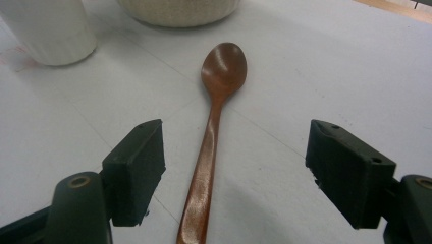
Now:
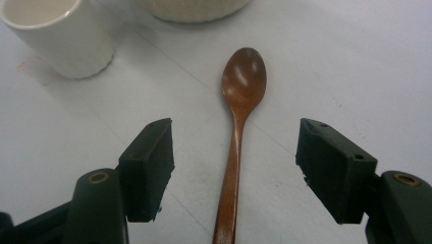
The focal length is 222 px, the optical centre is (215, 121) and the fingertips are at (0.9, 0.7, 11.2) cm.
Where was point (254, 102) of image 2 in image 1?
[233, 89]
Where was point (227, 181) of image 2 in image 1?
[201, 161]
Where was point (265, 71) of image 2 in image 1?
[246, 64]
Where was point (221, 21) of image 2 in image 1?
[205, 29]
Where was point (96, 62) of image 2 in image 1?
[75, 50]
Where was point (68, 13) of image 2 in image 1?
out of view
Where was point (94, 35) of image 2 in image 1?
[76, 20]
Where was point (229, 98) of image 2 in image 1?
[208, 84]
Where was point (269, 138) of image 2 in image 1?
[250, 123]
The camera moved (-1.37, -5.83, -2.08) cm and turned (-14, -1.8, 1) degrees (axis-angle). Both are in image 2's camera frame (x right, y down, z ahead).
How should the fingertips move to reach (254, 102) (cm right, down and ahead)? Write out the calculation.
In image 1: (233, 89)
Lens distortion: small
With the camera's turn undone = (233, 89) rotated by (14, 1.8, -1) degrees = (240, 30)
Parallax in y = 30 - 102 = -72 px
Pixels from centre = 30 - 121 = -91 px
Depth = (focal length * move down - pixels from centre * move ahead) / parallax = (222 * (-5.83) - (-91) * (-2.08)) / (-72) = (-1294.26 - 189.28) / (-72) = -1483.54 / (-72) = 20.6 cm
Right of the camera = (x - centre x) * depth / focal length = (254 - 215) * 20.6 / 222 = 3.6 cm
Down from the camera = (y - centre y) * depth / focal length = (102 - 121) * 20.6 / 222 = -1.8 cm
Offset = (right, down, depth) - fingertips = (3.6, -1.8, 20.6) - (0.9, 0.7, 11.2) = (2.7, -2.5, 9.4) cm
If I closed now, would that point be between the fingertips? no
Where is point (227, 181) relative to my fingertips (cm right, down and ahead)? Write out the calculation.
In image 1: (201, 161)
Lens distortion: small
With the camera's turn undone = (201, 161) rotated by (14, 1.8, -1) degrees = (208, 106)
Parallax in y = 106 - 181 = -75 px
Pixels from centre = 106 - 121 = -15 px
Depth = (focal length * move down - pixels from centre * move ahead) / parallax = (222 * (-5.83) - (-15) * (-2.08)) / (-75) = (-1294.26 - 31.2) / (-75) = -1325.46 / (-75) = 17.7 cm
Right of the camera = (x - centre x) * depth / focal length = (227 - 215) * 17.7 / 222 = 1.0 cm
Down from the camera = (y - centre y) * depth / focal length = (181 - 121) * 17.7 / 222 = 4.8 cm
Offset = (right, down, depth) - fingertips = (1.0, 4.8, 17.7) - (0.9, 0.7, 11.2) = (0.1, 4.1, 6.5) cm
If I closed now, would that point be between the fingertips? no
